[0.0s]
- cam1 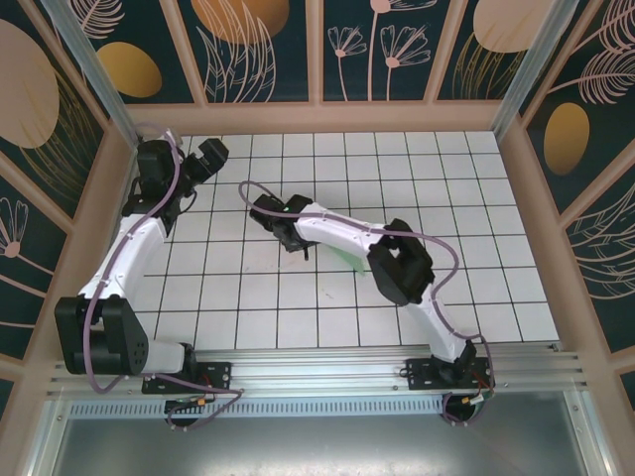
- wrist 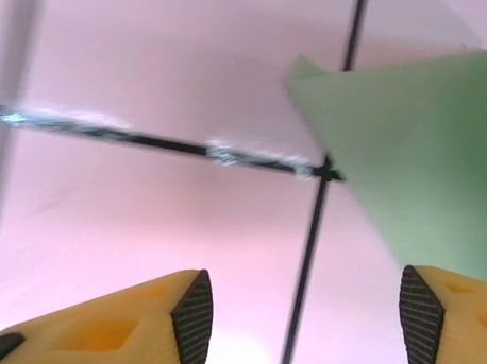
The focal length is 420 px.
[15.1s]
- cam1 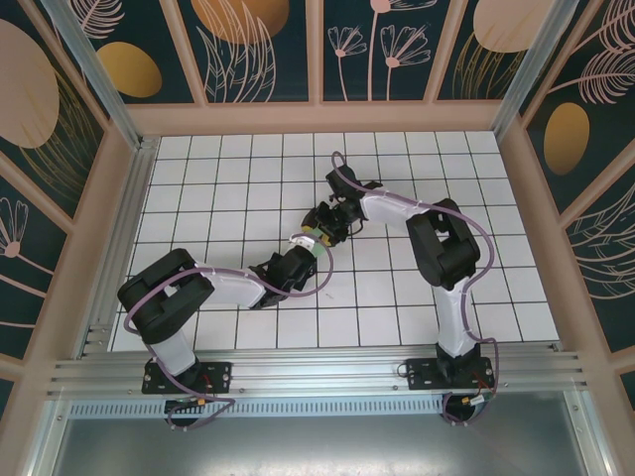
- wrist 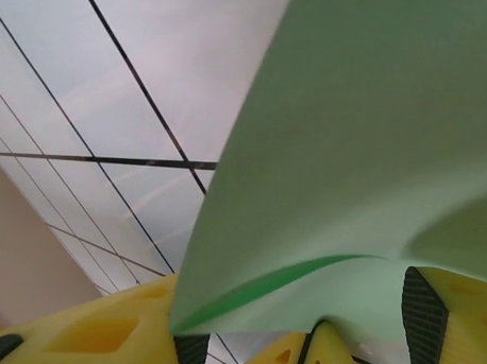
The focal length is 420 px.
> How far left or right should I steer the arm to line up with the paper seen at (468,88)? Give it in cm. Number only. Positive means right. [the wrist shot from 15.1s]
2.8
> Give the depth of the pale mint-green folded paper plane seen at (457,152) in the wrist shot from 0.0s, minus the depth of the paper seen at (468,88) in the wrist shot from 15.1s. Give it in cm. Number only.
8.9
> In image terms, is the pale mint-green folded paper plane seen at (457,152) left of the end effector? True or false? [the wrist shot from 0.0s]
false
